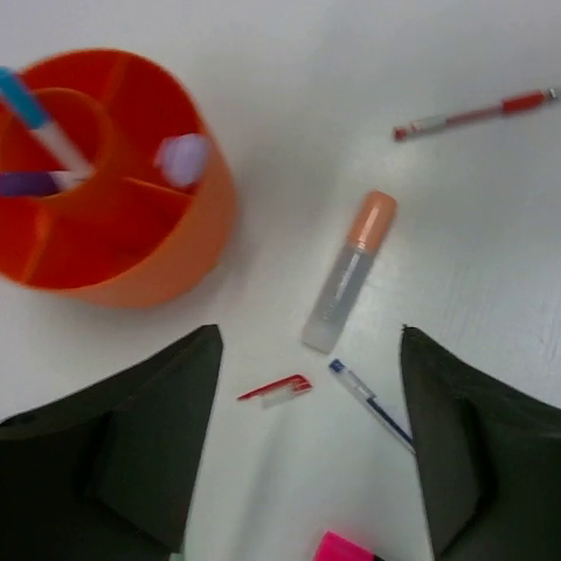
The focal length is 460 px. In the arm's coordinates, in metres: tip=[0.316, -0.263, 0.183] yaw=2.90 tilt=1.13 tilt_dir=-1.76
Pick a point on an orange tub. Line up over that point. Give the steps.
Orange tub: at (126, 240)
Where the gripper would land: (346, 370)
Error right in the image ≈ -0.134 m
Error up in the image ≈ 0.080 m
Image right, in the arm's axes = (cos(yaw), sin(yaw)) = (cos(2.90), sin(2.90)) = (-0.971, 0.239)
Image up, in the arm's axes = (-sin(yaw), cos(yaw)) = (-0.239, -0.971)
Move = error right × image right + error up × image up = -0.134 × (-0.971, 0.239) + 0.080 × (-0.239, -0.971) = (0.111, -0.110) m
Goal = tip + move = (0.316, -0.263) + (0.111, -0.110) = (0.427, -0.373) m
Length of the move = √(0.111² + (-0.110)²) = 0.156 m
Lined up already (within 0.02 m)? 0.156 ≥ 0.02, so no
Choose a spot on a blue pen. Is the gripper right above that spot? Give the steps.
Blue pen: at (365, 396)
Where the gripper would land: (346, 370)
Error right in the image ≈ 0.012 m
Error up in the image ≈ -0.018 m
Image right, in the arm's axes = (cos(yaw), sin(yaw)) = (cos(2.90), sin(2.90)) = (-0.971, 0.239)
Image up, in the arm's axes = (-sin(yaw), cos(yaw)) = (-0.239, -0.971)
Move = error right × image right + error up × image up = 0.012 × (-0.971, 0.239) + (-0.018) × (-0.239, -0.971) = (-0.007, 0.020) m
Goal = tip + move = (0.316, -0.263) + (-0.007, 0.020) = (0.309, -0.243) m
Length of the move = √((-0.007)² + 0.020²) = 0.021 m
Lined up (within 0.02 m)? 0.021 ≥ 0.02, so no
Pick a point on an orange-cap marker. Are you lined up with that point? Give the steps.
Orange-cap marker: at (339, 292)
Where the gripper would land: (346, 370)
Error right in the image ≈ -0.004 m
Error up in the image ≈ 0.053 m
Image right, in the arm's axes = (cos(yaw), sin(yaw)) = (cos(2.90), sin(2.90)) = (-0.971, 0.239)
Image up, in the arm's axes = (-sin(yaw), cos(yaw)) = (-0.239, -0.971)
Move = error right × image right + error up × image up = -0.004 × (-0.971, 0.239) + 0.053 × (-0.239, -0.971) = (-0.009, -0.052) m
Goal = tip + move = (0.316, -0.263) + (-0.009, -0.052) = (0.307, -0.315) m
Length of the move = √((-0.009)² + (-0.052)²) = 0.053 m
Lined up (within 0.02 m)? 0.053 ≥ 0.02, so no
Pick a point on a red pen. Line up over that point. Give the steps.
Red pen: at (531, 99)
Where the gripper would land: (346, 370)
Error right in the image ≈ 0.144 m
Error up in the image ≈ 0.197 m
Image right, in the arm's axes = (cos(yaw), sin(yaw)) = (cos(2.90), sin(2.90)) = (-0.971, 0.239)
Image up, in the arm's axes = (-sin(yaw), cos(yaw)) = (-0.239, -0.971)
Move = error right × image right + error up × image up = 0.144 × (-0.971, 0.239) + 0.197 × (-0.239, -0.971) = (-0.187, -0.157) m
Goal = tip + move = (0.316, -0.263) + (-0.187, -0.157) = (0.129, -0.420) m
Length of the move = √((-0.187)² + (-0.157)²) = 0.244 m
Lined up already (within 0.02 m)? 0.244 ≥ 0.02, so no
